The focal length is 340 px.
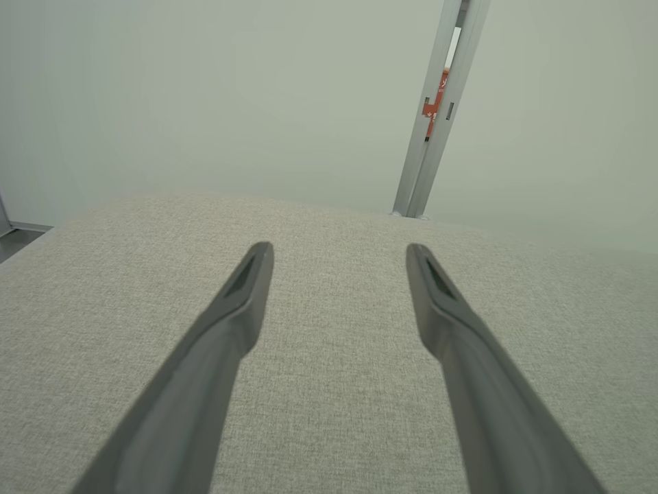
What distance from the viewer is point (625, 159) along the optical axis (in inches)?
28.56

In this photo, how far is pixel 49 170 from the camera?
76.1 centimetres

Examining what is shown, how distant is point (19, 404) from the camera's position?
19.2 cm

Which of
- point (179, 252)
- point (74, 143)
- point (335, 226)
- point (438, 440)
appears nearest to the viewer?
point (438, 440)

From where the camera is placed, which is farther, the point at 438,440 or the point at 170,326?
the point at 170,326

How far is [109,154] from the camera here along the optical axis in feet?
2.429

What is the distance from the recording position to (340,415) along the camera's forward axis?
0.698ft

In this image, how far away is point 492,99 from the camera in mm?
669

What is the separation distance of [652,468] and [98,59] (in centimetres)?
95.2

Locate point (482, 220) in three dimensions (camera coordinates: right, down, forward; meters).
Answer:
(0.375, -0.065, 0.810)

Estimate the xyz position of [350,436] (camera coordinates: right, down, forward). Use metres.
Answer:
(0.013, 0.114, 0.203)

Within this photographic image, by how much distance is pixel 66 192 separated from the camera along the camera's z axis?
2.591ft

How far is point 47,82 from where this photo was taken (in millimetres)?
661

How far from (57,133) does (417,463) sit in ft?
3.013

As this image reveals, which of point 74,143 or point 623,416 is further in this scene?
point 74,143

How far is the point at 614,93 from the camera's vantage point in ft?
2.152

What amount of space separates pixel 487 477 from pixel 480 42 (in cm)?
75.3

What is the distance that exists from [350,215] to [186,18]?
1.670 ft

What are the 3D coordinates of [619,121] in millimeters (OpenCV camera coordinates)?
(623, -268, 683)

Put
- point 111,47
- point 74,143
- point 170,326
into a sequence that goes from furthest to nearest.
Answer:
1. point 74,143
2. point 111,47
3. point 170,326

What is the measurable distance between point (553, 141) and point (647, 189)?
0.943 ft

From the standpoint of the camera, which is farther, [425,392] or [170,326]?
[170,326]

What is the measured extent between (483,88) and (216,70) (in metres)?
0.537
